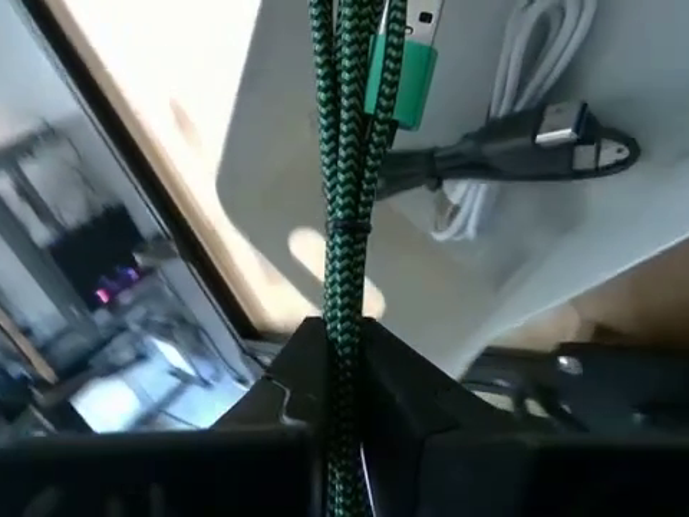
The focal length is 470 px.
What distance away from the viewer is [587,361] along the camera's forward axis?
21.7 cm

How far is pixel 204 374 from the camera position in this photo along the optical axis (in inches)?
115.43

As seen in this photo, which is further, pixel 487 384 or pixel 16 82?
pixel 16 82

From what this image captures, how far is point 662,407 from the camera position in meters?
0.206

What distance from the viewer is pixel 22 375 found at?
2.626 meters

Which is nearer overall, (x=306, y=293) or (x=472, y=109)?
(x=472, y=109)

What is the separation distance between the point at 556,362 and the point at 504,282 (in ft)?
0.146

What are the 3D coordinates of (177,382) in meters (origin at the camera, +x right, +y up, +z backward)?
(-1.165, -0.864, -3.142)

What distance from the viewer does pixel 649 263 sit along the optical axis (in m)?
0.203

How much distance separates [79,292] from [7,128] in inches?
53.63

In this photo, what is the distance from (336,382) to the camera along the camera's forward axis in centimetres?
8.6

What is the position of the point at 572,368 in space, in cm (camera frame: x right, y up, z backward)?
(10.5, -5.1, -22.2)

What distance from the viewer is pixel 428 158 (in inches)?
7.58

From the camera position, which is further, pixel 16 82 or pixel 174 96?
pixel 16 82

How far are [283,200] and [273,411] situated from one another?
0.168 m

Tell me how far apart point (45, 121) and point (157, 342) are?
1480 mm

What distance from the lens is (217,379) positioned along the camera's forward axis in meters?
2.940
